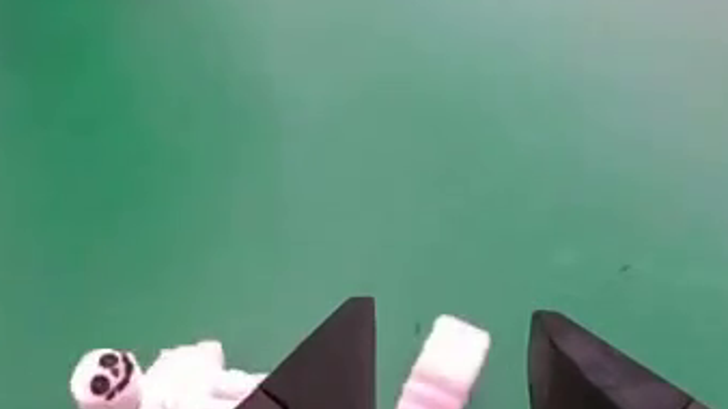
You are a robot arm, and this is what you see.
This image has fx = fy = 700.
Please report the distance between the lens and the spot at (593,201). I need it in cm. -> 17.8 centimeters
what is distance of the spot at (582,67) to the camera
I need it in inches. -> 8.8 inches
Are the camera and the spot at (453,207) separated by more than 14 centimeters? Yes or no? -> Yes
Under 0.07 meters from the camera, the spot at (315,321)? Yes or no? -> No
